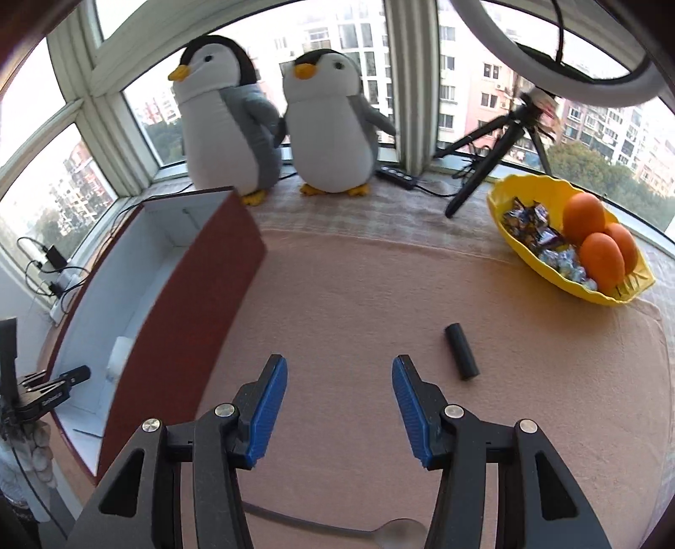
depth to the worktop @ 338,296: 11 inches
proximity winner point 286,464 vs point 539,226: Point 286,464
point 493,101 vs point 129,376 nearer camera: Point 129,376
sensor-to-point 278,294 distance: 11 inches
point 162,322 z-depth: 7 inches
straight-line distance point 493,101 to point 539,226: 8 inches
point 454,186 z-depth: 14 inches
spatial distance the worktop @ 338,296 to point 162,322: 7 inches
